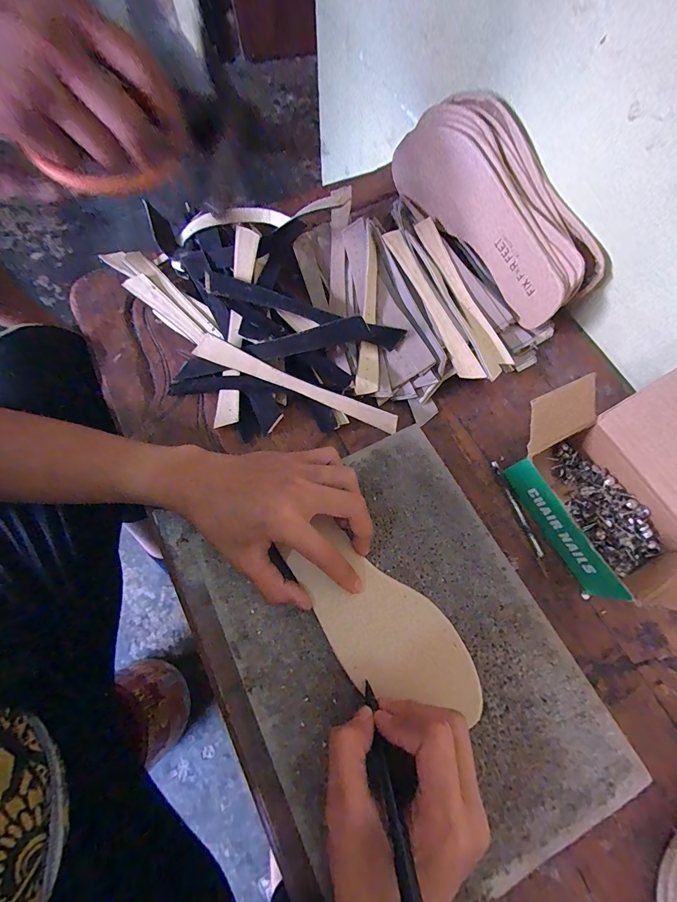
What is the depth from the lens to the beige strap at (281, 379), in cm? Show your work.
Edges: (198, 344), (397, 424)
Physical size across the line of sight: about 18.8 cm
Size in pixels = sqrt((397 - 198)^2 + (424 - 344)^2) = 214 px
Focal length: about 370 px
Distance from the camera = focal length * physical size / size in pixels = 370 * 18.8 / 214 = 32.5 cm
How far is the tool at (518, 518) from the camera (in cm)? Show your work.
Edges: (490, 462), (548, 575)
Physical size across the line of sight: about 10.8 cm
Size in pixels = sqrt((548 - 490)^2 + (575 - 462)^2) = 127 px
Distance from the camera = focal length * physical size / size in pixels = 370 * 10.8 / 127 = 31.5 cm
